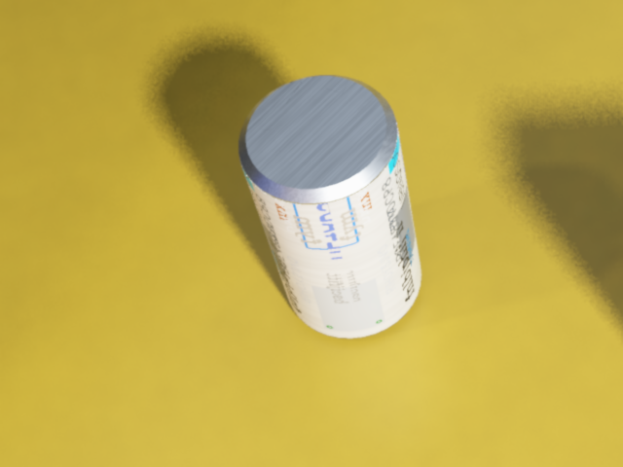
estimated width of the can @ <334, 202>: 64 millimetres
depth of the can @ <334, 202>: 485 millimetres
